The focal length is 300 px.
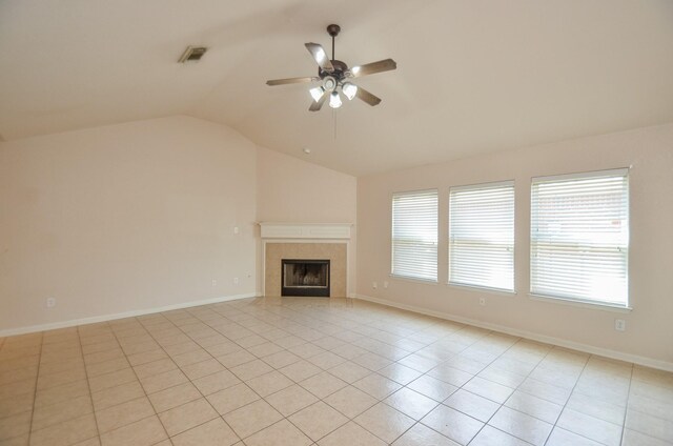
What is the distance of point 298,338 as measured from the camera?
154 inches

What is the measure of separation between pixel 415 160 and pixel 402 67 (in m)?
2.07

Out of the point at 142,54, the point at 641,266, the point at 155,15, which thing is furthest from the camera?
the point at 641,266

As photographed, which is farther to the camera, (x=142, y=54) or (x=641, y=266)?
(x=641, y=266)

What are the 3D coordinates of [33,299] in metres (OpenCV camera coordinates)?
(-4.15, 1.04, 4.07)

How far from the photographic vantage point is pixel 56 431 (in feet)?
6.94

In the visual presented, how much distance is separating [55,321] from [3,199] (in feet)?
5.82

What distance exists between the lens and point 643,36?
2.24m

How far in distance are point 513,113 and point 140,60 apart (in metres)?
3.87

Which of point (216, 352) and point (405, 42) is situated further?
point (216, 352)

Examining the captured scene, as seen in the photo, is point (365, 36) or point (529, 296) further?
point (529, 296)

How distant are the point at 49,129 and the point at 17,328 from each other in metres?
2.69

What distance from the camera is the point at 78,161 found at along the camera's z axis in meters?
4.38

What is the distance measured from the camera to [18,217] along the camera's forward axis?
3973mm

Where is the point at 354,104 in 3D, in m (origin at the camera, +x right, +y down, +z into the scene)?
(0.24, -1.54, 3.89)

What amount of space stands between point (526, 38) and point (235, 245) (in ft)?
18.0

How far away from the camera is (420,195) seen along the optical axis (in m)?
5.20

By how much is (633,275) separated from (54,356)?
21.2 feet

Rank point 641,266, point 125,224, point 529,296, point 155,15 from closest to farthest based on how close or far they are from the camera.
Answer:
1. point 155,15
2. point 641,266
3. point 529,296
4. point 125,224

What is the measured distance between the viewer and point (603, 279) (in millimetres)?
3412

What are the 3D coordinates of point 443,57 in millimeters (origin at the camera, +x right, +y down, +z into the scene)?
(1018, -1579, 2840)

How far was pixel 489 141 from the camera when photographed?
13.1 ft

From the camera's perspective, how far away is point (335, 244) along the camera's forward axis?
20.4 feet
